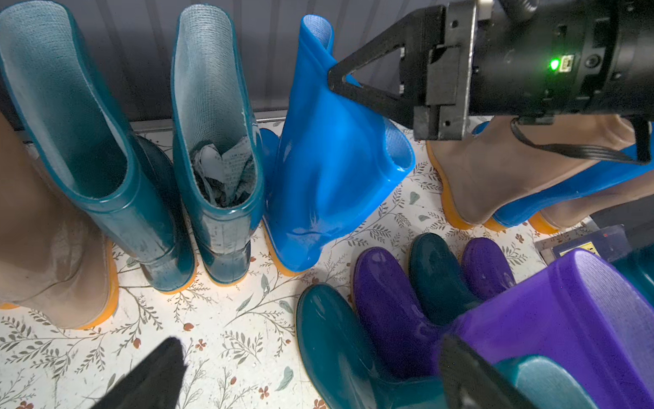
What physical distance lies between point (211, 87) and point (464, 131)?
0.216m

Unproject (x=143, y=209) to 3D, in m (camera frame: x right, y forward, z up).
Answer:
(-0.112, 0.165, -0.003)

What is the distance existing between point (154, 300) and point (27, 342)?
0.130 meters

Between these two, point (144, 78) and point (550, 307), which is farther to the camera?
point (144, 78)

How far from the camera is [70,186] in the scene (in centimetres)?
13.1

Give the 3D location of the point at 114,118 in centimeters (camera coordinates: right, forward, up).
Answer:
(-12.4, 15.4, 4.7)

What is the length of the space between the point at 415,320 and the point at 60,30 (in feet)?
1.336

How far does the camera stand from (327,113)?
22.3 cm

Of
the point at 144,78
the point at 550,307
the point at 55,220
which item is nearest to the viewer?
the point at 550,307

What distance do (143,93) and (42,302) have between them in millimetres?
347

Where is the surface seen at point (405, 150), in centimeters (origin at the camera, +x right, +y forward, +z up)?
(5.1, 19.0, 3.4)

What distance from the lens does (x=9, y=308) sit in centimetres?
30.5

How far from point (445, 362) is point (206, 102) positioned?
10.31 inches

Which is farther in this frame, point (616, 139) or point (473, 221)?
point (473, 221)

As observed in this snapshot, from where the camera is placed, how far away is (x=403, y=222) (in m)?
0.500

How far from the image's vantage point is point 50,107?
0.499 ft

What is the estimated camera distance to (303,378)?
1.176 feet

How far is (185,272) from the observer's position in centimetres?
32.6

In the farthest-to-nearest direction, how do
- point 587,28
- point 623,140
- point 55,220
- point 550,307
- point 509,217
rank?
point 509,217 → point 623,140 → point 55,220 → point 550,307 → point 587,28

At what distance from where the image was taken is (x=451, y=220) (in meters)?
0.521

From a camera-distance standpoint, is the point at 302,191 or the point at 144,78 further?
the point at 144,78

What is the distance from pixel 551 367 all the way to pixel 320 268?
0.299m

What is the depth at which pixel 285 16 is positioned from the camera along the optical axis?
422 mm
